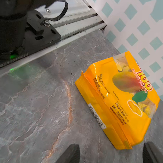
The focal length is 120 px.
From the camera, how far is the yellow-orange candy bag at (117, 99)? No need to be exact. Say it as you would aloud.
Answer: One hundred seventy-eight millimetres
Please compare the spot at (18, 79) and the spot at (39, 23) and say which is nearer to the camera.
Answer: The spot at (18, 79)
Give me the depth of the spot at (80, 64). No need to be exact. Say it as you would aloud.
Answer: Two hundred sixty-four millimetres
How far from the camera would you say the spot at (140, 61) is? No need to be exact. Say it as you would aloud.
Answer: Three hundred ninety-nine millimetres
